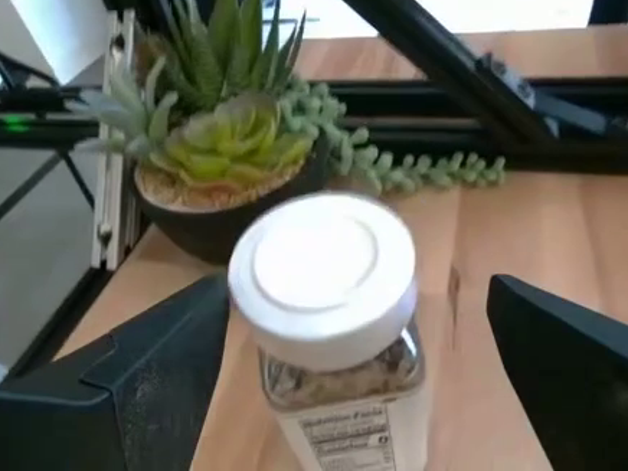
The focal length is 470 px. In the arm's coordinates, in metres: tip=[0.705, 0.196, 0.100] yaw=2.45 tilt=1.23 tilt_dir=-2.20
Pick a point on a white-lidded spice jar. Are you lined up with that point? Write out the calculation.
White-lidded spice jar: at (327, 311)
Going straight down, the gripper lands at: (361, 293)
Error right in the picture: about -0.007 m
Error up in the picture: about -0.007 m
Picture right, in the arm's axes = (cos(yaw), sin(yaw)) = (cos(2.45), sin(2.45)) = (-0.770, 0.638)
Picture up, in the arm's axes = (-sin(yaw), cos(yaw)) = (-0.638, -0.770)
Move = error right * picture right + error up * picture up = -0.007 * (-0.770, 0.638) + (-0.007) * (-0.638, -0.770) = (0.010, 0.001) m
Target = tip + move = (0.705, 0.196) + (0.010, 0.001) = (0.715, 0.197) m
Length of the move = sqrt(0.010^2 + 0.001^2) = 0.010 m
Lined up (within 0.02 m)? 0.010 < 0.02, so yes
